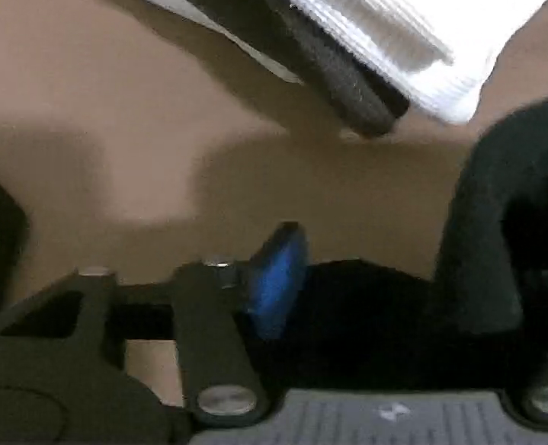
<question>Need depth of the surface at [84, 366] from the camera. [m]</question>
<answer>I'd estimate 0.073 meters.</answer>
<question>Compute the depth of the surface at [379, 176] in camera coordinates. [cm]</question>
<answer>The depth is 20.5 centimeters.</answer>
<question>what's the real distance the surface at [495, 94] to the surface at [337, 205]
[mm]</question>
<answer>Close to 73 millimeters.</answer>
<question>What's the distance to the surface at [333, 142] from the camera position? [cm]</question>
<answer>It's 21.5 centimeters away.</answer>
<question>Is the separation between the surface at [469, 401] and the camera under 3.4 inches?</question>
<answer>Yes.</answer>
